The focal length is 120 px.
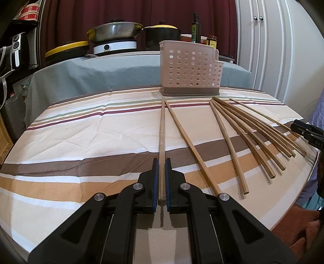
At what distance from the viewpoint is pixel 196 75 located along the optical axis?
0.984 ft

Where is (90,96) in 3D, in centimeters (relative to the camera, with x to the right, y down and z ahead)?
(-23.0, -11.2, 34.5)

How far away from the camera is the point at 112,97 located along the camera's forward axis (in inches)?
12.75

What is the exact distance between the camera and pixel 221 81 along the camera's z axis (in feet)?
1.889

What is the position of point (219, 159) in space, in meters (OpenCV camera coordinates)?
(0.070, 0.034, 0.139)

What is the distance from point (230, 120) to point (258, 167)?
11.3 cm

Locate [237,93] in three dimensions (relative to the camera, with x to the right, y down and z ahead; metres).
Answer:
(0.275, -0.137, 0.385)

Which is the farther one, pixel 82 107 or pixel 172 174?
pixel 82 107

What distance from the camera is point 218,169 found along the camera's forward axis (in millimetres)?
128

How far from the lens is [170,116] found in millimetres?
228

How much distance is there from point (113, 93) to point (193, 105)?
0.239 metres

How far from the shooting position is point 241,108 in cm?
27.8

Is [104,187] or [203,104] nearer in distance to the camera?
[104,187]

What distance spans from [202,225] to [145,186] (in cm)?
4.7

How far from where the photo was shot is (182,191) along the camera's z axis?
0.233 ft

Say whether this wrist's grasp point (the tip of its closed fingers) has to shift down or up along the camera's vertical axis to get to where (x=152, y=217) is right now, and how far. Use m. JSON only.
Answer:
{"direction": "down", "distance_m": 0.037}

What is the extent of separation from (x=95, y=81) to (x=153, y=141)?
0.454m

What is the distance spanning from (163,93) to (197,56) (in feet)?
0.439

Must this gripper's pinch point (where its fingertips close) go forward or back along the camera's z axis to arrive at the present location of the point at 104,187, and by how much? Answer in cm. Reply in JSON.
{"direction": "back", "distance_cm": 2.5}

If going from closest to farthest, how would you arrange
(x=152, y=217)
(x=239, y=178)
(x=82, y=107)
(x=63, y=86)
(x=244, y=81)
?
(x=152, y=217), (x=239, y=178), (x=82, y=107), (x=63, y=86), (x=244, y=81)

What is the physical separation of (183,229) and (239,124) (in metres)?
0.204

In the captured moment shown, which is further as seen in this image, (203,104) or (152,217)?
(203,104)

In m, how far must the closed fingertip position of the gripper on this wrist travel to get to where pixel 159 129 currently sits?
0.072

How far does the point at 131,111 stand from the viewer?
24.4cm

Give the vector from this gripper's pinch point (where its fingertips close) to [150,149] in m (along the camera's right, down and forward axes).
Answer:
(-0.014, -0.012, 0.023)

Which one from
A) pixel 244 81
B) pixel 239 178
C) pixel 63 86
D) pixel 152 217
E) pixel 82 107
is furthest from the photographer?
pixel 244 81

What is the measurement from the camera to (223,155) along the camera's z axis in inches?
5.66
